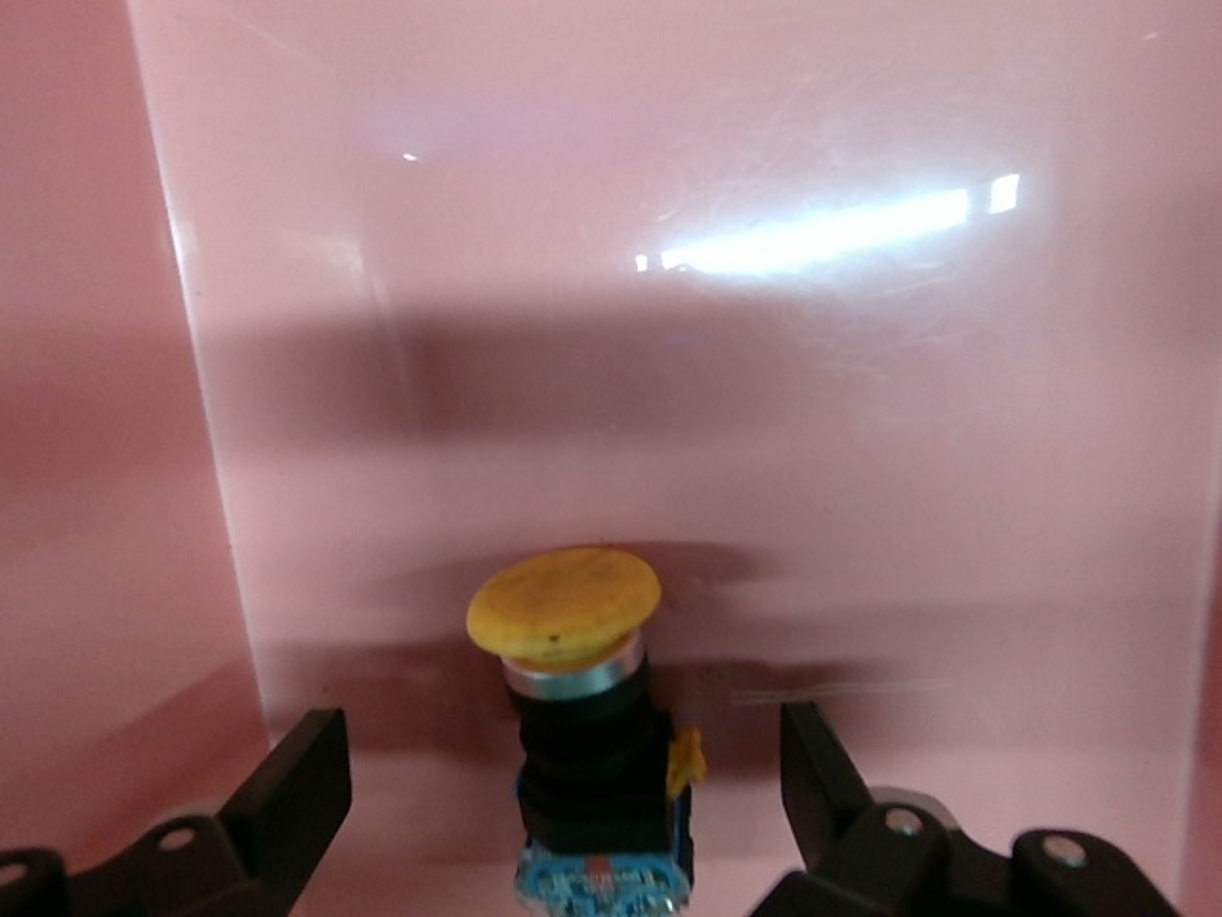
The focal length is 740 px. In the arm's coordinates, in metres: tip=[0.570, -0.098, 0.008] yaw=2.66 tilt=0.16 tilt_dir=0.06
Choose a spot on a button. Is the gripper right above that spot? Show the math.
Button: pixel (583, 734)
Spot straight below the gripper: (567, 730)
Gap right in the picture: about 0.006 m
Gap up in the picture: about 0.008 m
Picture right, in the arm's axes = (cos(yaw), sin(yaw)) = (cos(2.66), sin(2.66)) = (-0.886, 0.463)
Picture up, in the arm's axes = (-sin(yaw), cos(yaw)) = (-0.463, -0.886)
Move = gap right * picture right + gap up * picture up = 0.006 * (-0.886, 0.463) + 0.008 * (-0.463, -0.886) = (-0.009, -0.004) m
New position = tip + move = (0.570, -0.098) + (-0.009, -0.004) = (0.561, -0.102) m
Length of the move = sqrt((-0.009)^2 + (-0.004)^2) = 0.010 m
Lined up (within 0.02 m)? 0.010 < 0.02, so yes
